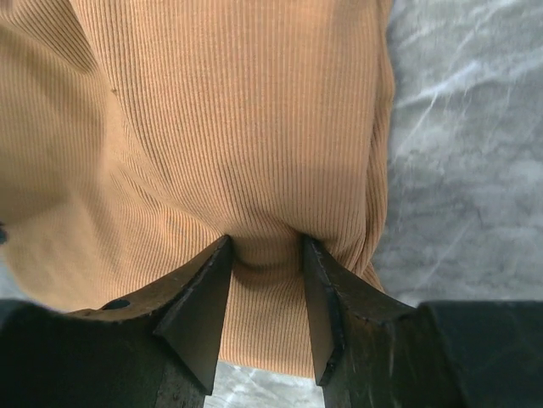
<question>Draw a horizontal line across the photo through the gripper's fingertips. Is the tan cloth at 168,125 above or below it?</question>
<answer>above</answer>
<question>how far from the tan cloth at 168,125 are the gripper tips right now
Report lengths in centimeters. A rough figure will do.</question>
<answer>approx. 6 centimeters</answer>
